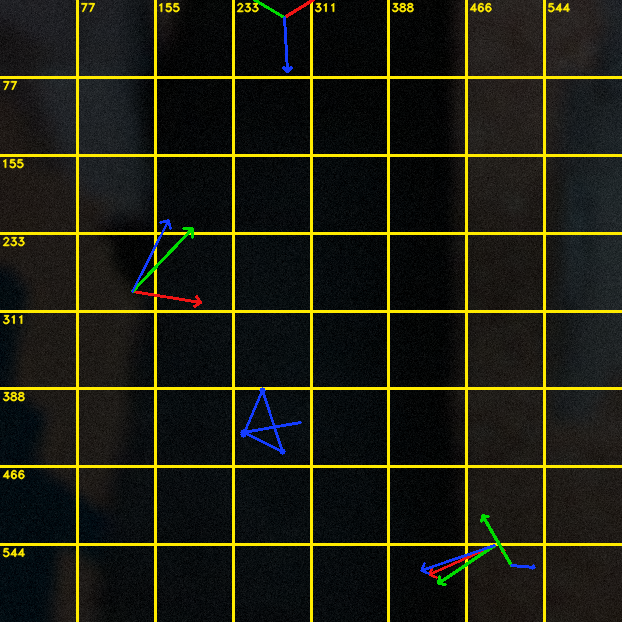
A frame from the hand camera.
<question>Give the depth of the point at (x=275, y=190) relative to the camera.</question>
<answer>14.7 centimetres</answer>
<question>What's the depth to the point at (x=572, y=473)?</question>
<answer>27.3 centimetres</answer>
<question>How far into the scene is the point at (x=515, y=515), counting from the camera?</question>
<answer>27.3 centimetres</answer>
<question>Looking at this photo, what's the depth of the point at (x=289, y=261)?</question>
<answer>14.3 centimetres</answer>
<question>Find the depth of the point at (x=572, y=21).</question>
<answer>32.5 centimetres</answer>
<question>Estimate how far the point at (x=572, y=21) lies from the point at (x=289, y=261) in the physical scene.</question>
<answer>20.0 centimetres</answer>
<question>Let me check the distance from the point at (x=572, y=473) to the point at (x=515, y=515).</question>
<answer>1.3 centimetres</answer>
